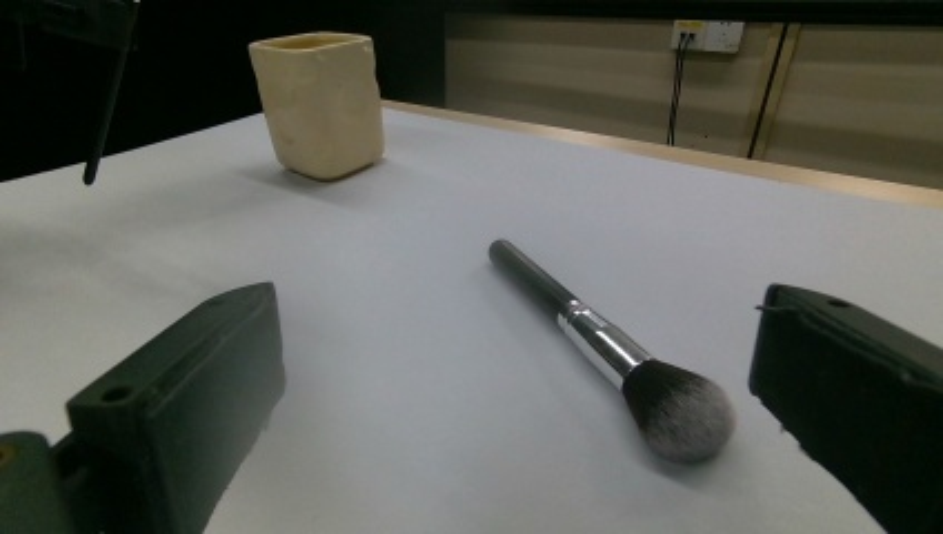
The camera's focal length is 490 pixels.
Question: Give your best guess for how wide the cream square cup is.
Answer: 97 millimetres

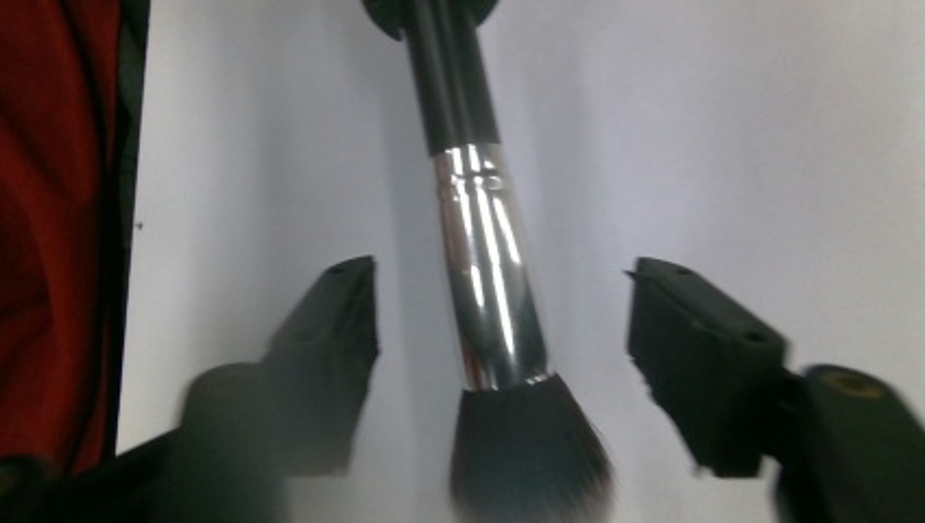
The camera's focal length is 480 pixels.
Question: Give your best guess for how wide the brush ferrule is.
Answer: 15 millimetres

